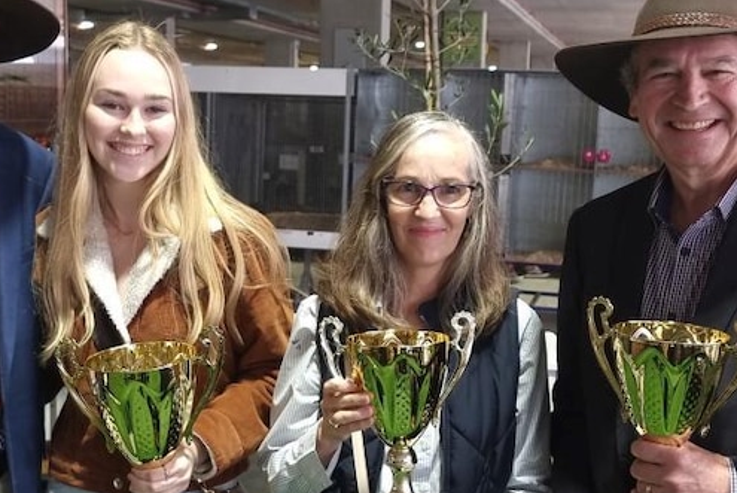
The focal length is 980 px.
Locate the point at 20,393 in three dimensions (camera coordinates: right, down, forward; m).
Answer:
(-0.58, 0.25, 1.61)

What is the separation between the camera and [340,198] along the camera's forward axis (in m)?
6.58

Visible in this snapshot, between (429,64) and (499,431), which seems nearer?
(499,431)

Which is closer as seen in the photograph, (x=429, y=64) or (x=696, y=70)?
(x=696, y=70)

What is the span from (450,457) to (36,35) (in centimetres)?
109

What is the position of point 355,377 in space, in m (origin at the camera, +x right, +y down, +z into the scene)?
(-0.02, 0.19, 1.44)

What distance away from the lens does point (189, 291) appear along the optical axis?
163 centimetres

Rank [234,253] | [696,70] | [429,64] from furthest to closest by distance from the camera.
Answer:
[429,64], [234,253], [696,70]

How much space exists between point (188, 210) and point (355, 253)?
0.97 feet

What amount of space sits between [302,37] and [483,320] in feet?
66.7

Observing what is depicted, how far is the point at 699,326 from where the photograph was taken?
1.34 m

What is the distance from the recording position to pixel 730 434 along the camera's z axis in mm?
1365

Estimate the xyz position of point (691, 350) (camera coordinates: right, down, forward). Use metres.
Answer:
(0.42, 0.14, 1.29)

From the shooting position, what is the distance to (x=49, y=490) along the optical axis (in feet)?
5.51

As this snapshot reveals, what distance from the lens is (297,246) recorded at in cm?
603

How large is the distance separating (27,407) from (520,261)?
490cm

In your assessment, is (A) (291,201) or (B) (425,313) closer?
(B) (425,313)

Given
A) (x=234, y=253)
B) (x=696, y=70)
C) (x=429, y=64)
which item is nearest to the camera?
(x=696, y=70)

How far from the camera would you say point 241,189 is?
22.5ft

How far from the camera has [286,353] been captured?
1.64 meters

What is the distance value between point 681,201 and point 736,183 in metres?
0.11

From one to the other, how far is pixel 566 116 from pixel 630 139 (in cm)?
44

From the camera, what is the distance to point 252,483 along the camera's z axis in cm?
417
